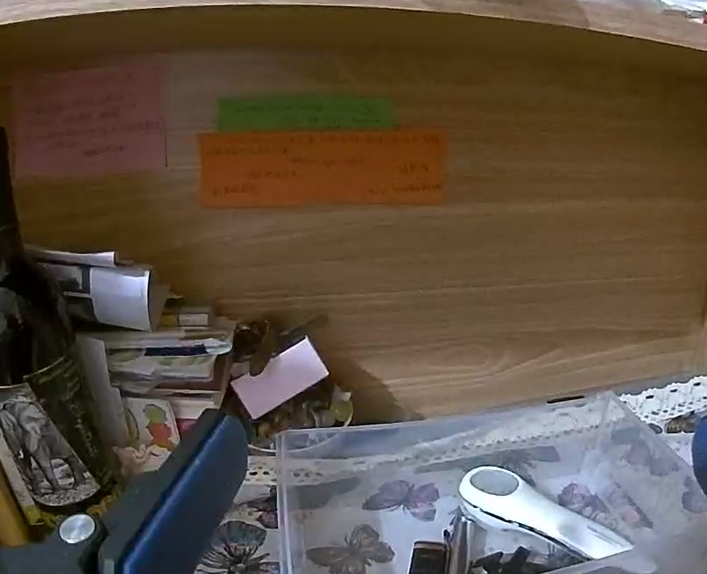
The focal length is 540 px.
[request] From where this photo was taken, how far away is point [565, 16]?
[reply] It's 20.8cm away.
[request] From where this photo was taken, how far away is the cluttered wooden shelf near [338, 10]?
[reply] It's 21.1cm away.
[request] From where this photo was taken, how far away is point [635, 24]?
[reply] It's 21.1cm away.
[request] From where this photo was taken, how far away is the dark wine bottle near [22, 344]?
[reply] It's 26.1cm away.
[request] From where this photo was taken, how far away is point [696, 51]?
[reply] It's 23.0cm away.
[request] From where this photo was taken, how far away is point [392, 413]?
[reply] It's 51.6cm away.
